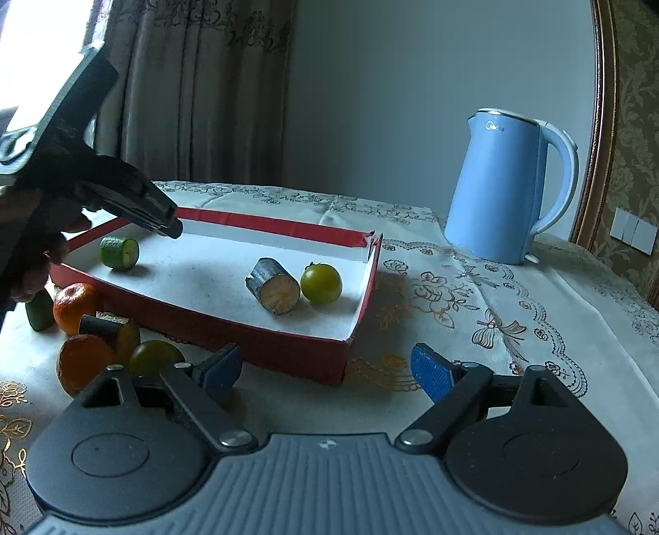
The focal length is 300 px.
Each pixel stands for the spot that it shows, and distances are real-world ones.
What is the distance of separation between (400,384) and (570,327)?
0.24m

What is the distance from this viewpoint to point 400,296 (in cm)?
29.9

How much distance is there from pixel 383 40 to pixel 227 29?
61.7 centimetres

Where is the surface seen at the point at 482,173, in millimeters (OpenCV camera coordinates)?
(237, -153, 407)

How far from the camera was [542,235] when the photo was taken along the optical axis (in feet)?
2.02

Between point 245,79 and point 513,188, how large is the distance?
1148 mm

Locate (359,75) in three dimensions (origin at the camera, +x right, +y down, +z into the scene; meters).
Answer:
(0.134, -0.812, 1.065)

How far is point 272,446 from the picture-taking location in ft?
0.18

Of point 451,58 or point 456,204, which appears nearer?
point 456,204

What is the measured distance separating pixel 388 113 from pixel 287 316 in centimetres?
109.8

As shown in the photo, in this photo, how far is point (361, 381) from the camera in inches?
7.64

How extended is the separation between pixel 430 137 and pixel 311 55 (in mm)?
645

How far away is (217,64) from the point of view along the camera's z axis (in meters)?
0.87

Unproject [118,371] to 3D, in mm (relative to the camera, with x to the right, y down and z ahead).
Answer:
(-67, 31, 80)

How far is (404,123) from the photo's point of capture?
106.7 centimetres

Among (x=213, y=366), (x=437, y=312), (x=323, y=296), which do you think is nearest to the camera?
(x=213, y=366)

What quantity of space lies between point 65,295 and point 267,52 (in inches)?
52.92

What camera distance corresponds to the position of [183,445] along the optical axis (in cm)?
5.1

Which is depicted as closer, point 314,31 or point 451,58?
point 451,58

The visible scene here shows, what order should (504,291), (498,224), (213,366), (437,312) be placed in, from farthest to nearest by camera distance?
(498,224) > (504,291) > (437,312) > (213,366)

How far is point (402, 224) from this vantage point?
527 millimetres

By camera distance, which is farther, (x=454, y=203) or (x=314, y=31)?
(x=314, y=31)

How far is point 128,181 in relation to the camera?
162mm
